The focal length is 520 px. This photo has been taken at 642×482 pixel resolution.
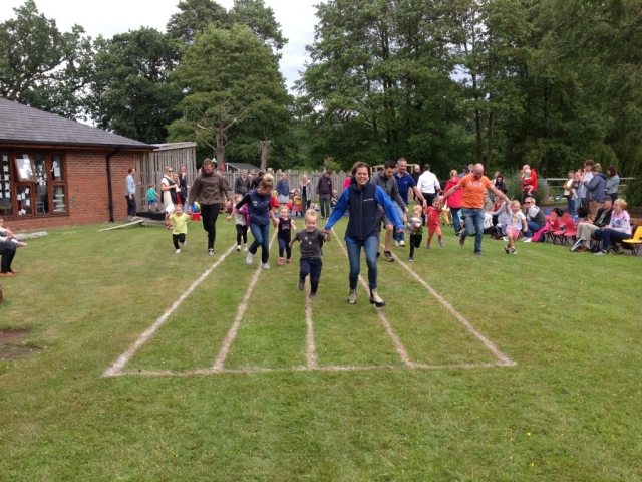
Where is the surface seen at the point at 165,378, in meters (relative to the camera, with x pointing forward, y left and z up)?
(4.87, 1.45, -1.28)

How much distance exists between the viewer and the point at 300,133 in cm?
4091

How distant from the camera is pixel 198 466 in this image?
3.50 metres

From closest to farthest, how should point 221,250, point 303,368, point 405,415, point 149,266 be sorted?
1. point 405,415
2. point 303,368
3. point 149,266
4. point 221,250

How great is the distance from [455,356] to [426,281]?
11.8 ft

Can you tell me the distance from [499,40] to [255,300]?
30547 millimetres

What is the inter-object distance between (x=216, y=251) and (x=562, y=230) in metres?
9.17

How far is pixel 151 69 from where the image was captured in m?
52.2

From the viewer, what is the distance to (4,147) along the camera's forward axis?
17203 mm

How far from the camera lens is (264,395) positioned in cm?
452

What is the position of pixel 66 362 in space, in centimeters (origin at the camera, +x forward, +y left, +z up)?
(527, 257, -122)

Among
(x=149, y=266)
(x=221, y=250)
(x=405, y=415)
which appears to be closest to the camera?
(x=405, y=415)

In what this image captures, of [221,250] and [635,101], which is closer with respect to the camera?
[221,250]

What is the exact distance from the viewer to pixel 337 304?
7.50m

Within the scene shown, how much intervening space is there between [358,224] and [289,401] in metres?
3.28

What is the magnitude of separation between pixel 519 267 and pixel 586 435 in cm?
673

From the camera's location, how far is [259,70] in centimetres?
4253

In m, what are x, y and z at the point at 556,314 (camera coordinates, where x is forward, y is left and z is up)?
(6.93, -3.12, -0.98)

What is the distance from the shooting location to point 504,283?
8758 mm

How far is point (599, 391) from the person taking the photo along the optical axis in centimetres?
459

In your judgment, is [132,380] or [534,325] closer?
[132,380]

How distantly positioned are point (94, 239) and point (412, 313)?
1082 cm

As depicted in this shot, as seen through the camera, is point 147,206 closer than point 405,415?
No
